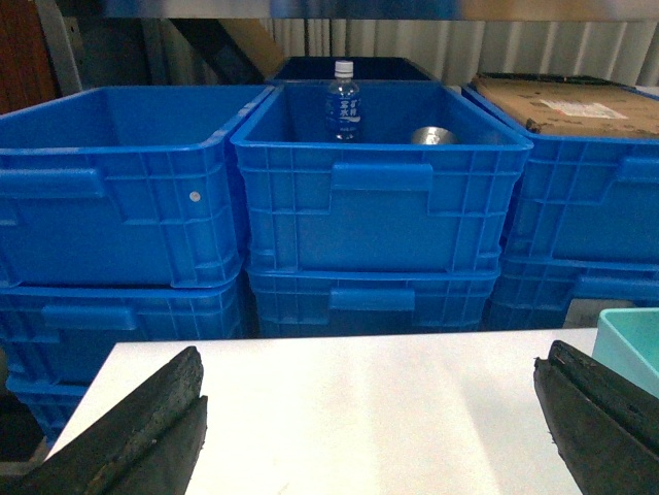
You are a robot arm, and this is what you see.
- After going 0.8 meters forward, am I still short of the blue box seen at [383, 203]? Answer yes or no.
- no
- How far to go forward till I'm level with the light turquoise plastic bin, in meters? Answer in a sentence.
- I'd say 0.158 meters.
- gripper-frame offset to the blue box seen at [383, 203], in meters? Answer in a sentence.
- Move the gripper 0.042 meters to the right, 0.110 meters down and 0.344 meters forward.
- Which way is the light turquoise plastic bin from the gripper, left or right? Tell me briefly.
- Confirmed: right.
